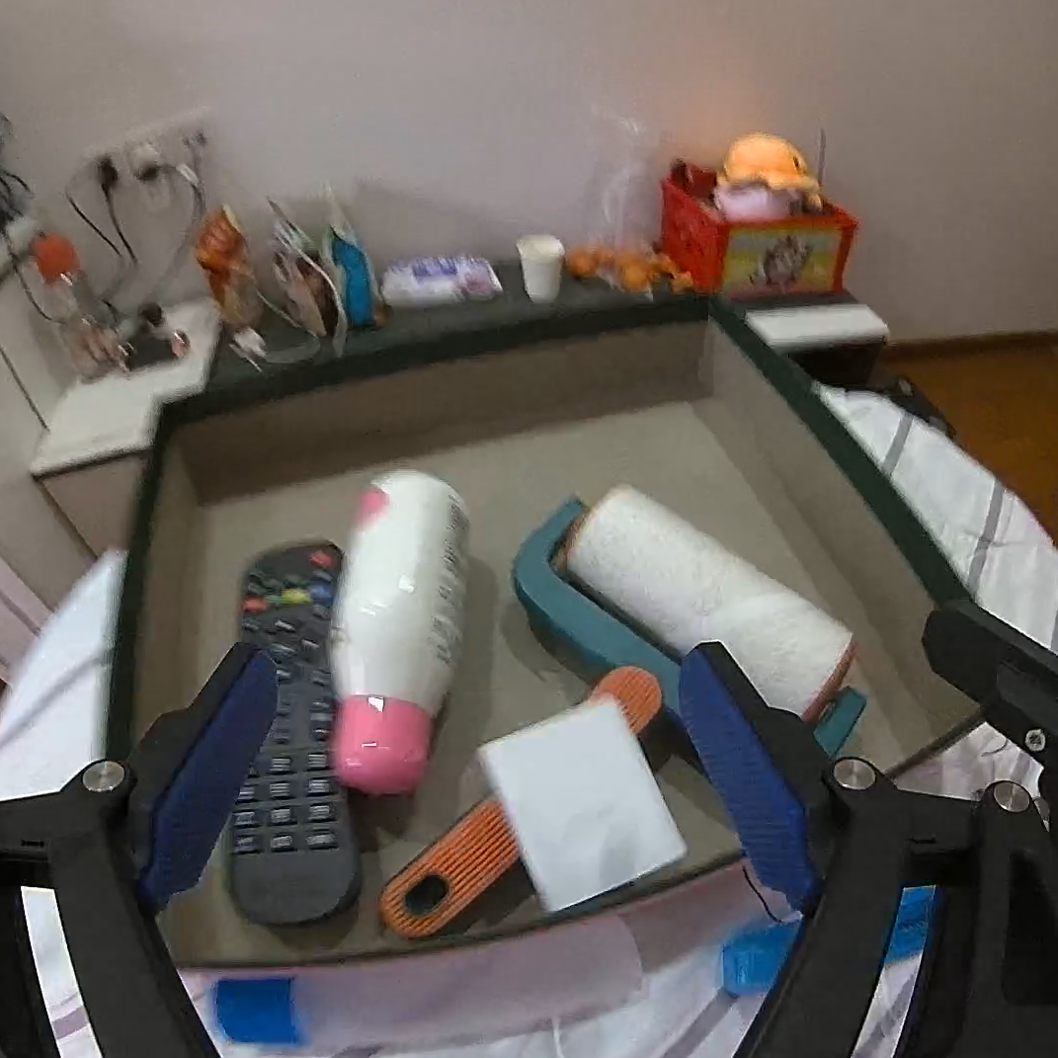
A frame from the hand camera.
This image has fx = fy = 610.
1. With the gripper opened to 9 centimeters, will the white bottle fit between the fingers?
yes
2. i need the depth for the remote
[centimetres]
15.2 centimeters
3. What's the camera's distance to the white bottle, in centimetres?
17.7 centimeters
